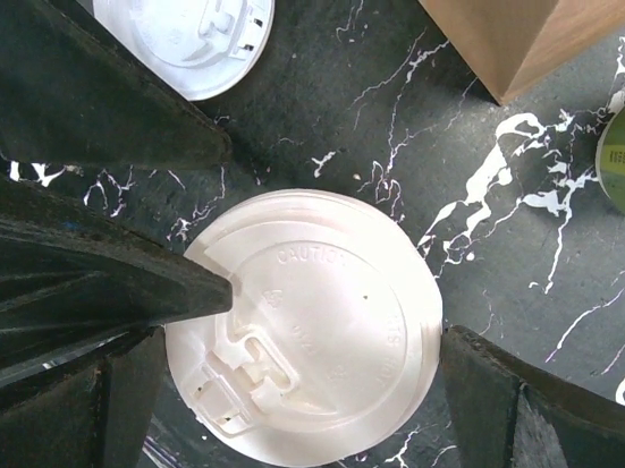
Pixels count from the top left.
From the fingertips, the distance to the white lid at <302, 371> comes to 1.1 cm.
